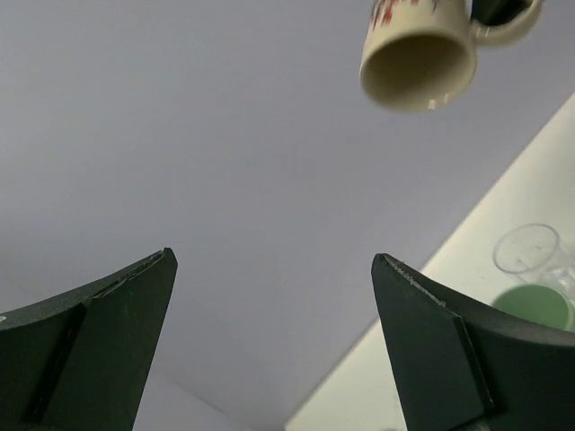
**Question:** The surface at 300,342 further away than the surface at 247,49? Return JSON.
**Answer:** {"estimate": true}

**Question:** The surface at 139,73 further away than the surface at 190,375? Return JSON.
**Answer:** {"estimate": false}

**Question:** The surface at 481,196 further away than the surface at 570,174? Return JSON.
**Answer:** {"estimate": true}

